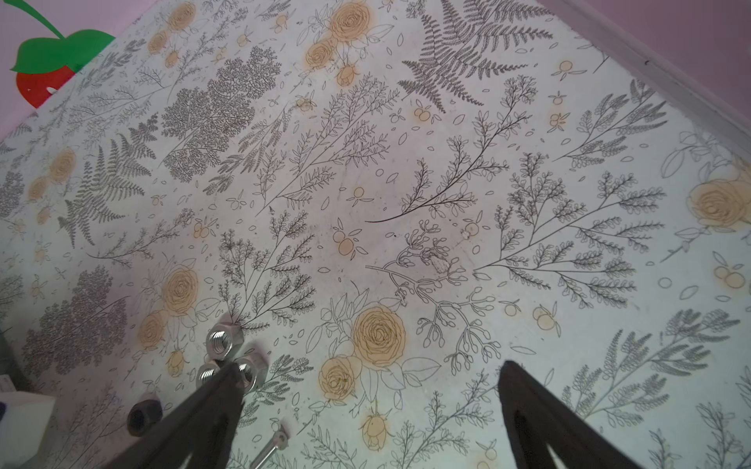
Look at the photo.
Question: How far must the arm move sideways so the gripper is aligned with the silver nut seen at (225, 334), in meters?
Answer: 0.119 left

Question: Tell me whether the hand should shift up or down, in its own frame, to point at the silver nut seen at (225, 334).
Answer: down

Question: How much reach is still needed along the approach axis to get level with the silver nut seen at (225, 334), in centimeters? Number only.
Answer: 9.2

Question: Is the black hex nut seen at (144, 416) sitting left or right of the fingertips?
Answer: left

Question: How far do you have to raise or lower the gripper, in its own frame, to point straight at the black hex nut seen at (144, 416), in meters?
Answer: 0.129 down

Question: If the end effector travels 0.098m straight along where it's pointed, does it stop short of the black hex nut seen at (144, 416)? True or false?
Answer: false

